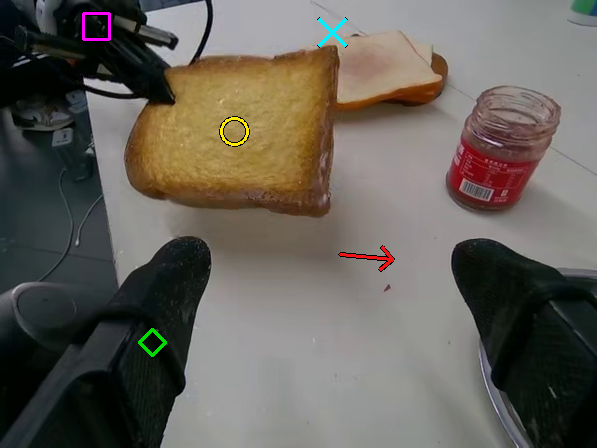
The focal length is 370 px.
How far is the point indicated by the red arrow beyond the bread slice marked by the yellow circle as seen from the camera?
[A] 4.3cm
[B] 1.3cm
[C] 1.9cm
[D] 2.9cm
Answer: A
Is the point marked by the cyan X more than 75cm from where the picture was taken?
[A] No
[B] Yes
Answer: A
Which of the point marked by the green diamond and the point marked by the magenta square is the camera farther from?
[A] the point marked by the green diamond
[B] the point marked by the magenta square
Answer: B
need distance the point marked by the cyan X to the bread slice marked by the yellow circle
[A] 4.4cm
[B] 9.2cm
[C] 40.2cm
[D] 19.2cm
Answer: C
